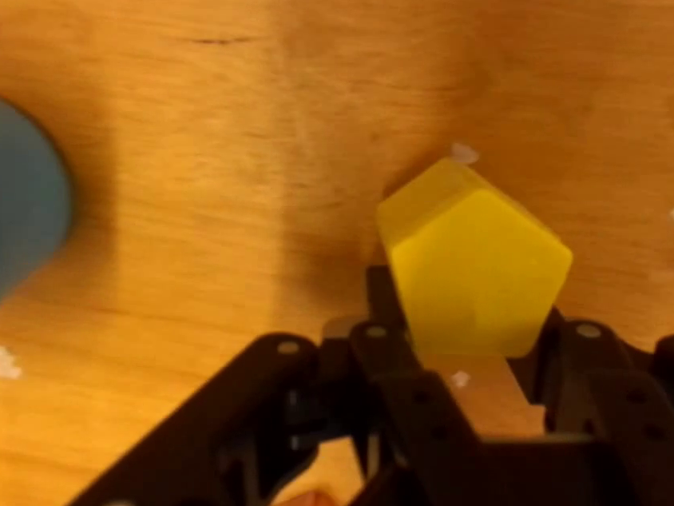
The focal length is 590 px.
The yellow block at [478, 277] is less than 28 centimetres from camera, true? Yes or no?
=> yes
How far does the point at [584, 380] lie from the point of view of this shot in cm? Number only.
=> 10.3
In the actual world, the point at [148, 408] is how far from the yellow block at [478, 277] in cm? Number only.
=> 13.6
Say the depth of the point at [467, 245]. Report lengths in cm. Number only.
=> 13.0
